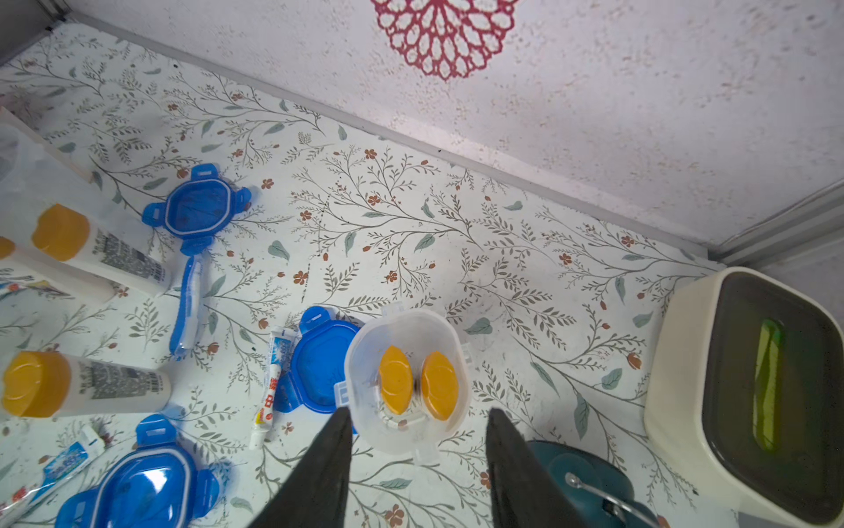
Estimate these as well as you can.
**How far do I shift left or right to line up with the toothpaste tube near [282, 336]? Measure in inches.**
5.9 left

**How far do I shift left or right to line up with the blue lid near [321, 350]? Measure in inches.**
4.2 left

**How far do I shift left or right to line up with the orange cap near [71, 232]? Measure in inches.**
11.3 left

**what's the forward distance to the blue lid near [321, 350] from the fingertips along the approach axis
Measure in inches.**
7.1

**The toothpaste tube near [282, 336]: still ahead of the fingertips after they advance 10 inches in the direction they face? Yes or no?**
no

